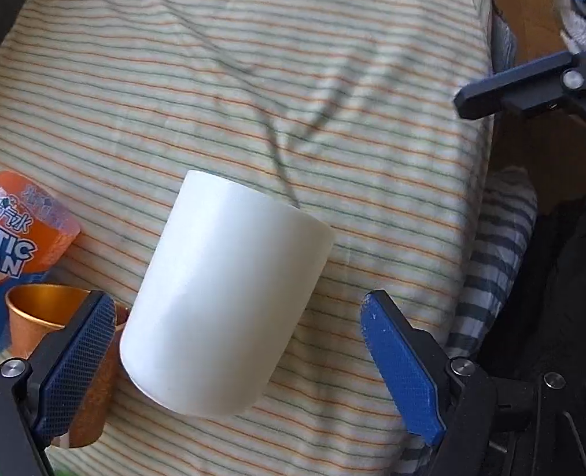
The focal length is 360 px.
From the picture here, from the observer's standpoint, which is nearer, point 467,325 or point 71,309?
point 71,309

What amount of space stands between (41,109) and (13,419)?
261 mm

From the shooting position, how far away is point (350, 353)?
0.610 ft

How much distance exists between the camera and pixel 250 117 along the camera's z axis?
20.0cm

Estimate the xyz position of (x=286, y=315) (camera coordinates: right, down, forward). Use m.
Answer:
(-0.002, 0.030, 0.138)

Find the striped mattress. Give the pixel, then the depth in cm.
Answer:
(245, 45), 21.3 cm

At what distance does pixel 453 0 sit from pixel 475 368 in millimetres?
252

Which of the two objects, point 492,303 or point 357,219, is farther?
point 492,303

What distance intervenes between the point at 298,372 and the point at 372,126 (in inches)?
5.74

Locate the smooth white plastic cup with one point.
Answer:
[228,294]

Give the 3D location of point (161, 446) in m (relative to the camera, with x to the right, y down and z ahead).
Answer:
(-0.075, 0.133, 0.184)

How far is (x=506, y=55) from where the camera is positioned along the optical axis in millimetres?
214

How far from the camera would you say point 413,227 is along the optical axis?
7.62 inches

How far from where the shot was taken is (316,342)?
0.613 feet

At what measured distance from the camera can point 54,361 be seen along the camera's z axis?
70 millimetres

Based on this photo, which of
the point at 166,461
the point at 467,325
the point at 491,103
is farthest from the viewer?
the point at 467,325

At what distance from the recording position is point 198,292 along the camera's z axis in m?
0.12

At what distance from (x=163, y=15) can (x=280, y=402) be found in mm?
278

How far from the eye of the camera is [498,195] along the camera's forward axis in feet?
0.95
